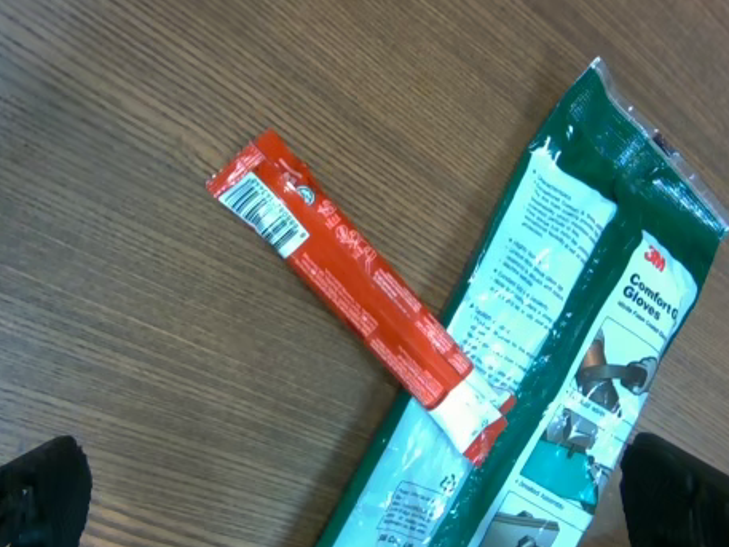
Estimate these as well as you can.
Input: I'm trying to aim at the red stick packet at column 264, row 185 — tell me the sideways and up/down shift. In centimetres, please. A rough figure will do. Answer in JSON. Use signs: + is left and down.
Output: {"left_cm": 3, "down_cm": -2}
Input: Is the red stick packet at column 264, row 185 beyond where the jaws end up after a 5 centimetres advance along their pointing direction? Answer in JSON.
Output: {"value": true}
